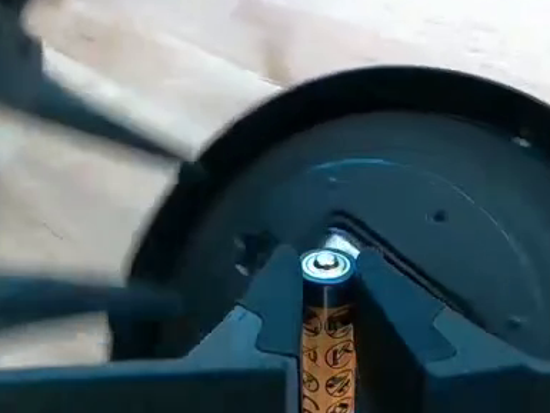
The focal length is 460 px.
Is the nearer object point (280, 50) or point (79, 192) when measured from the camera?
point (280, 50)

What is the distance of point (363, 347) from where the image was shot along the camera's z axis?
90 mm

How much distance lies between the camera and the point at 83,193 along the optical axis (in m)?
0.30

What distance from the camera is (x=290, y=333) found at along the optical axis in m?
0.07

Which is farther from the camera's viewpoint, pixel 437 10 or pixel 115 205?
pixel 115 205

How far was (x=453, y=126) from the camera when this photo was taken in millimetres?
184

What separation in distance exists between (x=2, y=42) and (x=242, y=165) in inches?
4.01

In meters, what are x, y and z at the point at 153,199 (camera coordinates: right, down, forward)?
(-0.070, -0.004, 0.273)

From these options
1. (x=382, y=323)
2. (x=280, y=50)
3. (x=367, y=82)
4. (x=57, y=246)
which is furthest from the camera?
(x=57, y=246)

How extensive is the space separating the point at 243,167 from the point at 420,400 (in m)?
0.15

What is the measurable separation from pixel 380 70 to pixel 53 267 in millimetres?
230

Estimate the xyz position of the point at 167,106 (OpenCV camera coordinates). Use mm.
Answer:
(-67, -63, 293)

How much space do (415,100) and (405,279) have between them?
123 mm

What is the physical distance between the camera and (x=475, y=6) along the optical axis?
218 mm

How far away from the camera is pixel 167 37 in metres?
0.31

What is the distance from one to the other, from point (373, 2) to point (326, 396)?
0.695ft

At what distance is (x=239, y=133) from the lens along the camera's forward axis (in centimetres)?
20.5

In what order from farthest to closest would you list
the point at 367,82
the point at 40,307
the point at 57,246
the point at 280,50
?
the point at 57,246, the point at 280,50, the point at 367,82, the point at 40,307

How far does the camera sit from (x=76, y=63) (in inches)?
13.82

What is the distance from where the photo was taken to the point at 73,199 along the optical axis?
306mm

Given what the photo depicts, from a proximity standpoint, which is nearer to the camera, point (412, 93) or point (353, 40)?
point (412, 93)

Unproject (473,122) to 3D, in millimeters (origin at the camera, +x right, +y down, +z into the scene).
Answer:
(80, -34, 183)

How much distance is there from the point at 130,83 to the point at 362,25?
0.532 ft
